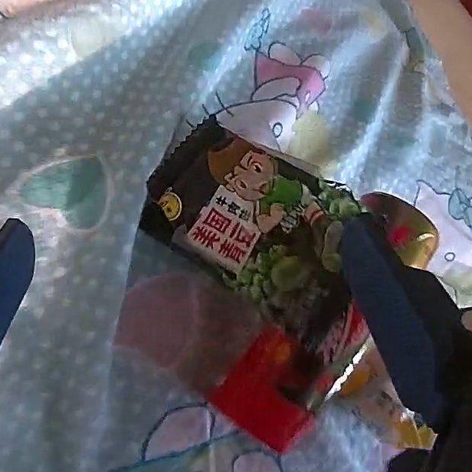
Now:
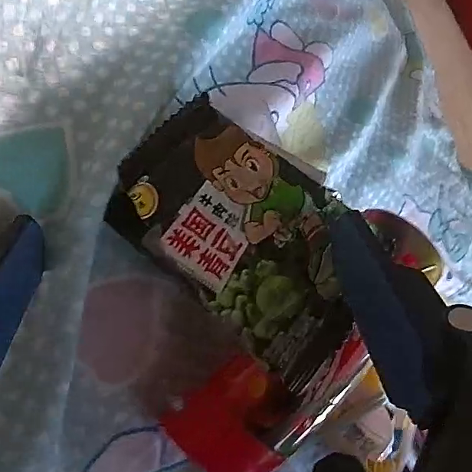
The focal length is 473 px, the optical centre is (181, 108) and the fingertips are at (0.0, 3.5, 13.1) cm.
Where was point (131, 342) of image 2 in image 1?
[176, 329]
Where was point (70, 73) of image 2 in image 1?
[95, 114]
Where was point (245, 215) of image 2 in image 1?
[255, 209]
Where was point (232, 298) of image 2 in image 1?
[250, 276]
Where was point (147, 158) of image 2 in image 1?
[170, 173]
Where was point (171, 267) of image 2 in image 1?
[199, 258]
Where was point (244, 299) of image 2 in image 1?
[260, 277]
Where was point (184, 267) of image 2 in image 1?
[207, 256]
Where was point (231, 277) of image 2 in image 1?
[248, 260]
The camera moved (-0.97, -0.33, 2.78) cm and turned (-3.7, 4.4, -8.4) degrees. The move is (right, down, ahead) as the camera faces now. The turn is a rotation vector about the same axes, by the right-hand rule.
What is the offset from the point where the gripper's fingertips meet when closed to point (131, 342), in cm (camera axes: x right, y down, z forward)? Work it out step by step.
Match in image 1: (176, 329)
Lens distortion: large, but it has little effect on this depth
Corrected for the turn = (176, 329) rotated by (3.7, -4.4, 8.4) degrees = (111, 289)
Disparity in y = 289 - 342 = -53 px
Pixels from centre = 289 - 108 = 181 px
Depth = (focal length · move down - pixels from centre · move ahead) / disparity = (473 · (-0.33) - 181 · 2.78) / (-53) = (-156.09 - 503.18) / (-53) = -659.27 / (-53) = 12.4 cm
Right of the camera ≈ -1.4 cm
Down from the camera ≈ 6.7 cm
Offset = (right, down, depth) - fingertips = (-1.4, 6.7, 12.4) - (0.0, 3.5, 13.1) = (-1.4, 3.2, -0.7) cm
Between the fingers? no
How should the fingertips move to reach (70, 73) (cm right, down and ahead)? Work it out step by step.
Match in image 1: (95, 114)
Lens distortion: too large to triangulate
Depth ≈ 13.5 cm
Right of the camera = (x - centre x) · depth / focal length = (70 - 181) · 13.5 / 473 = -3.2 cm
Down from the camera = (y - centre y) · depth / focal length = (73 - 108) · 13.5 / 473 = -1.0 cm
Offset = (right, down, depth) - fingertips = (-3.2, -1.0, 13.5) - (0.0, 3.5, 13.1) = (-3.2, -4.5, 0.4) cm
Between the fingers? no
